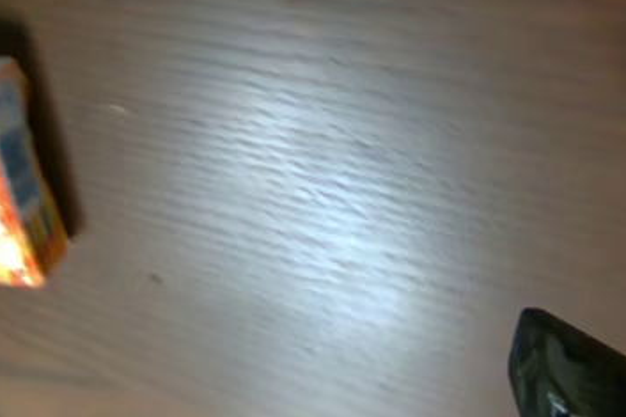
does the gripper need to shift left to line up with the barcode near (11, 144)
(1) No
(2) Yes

2

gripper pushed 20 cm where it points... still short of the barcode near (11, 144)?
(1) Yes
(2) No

2

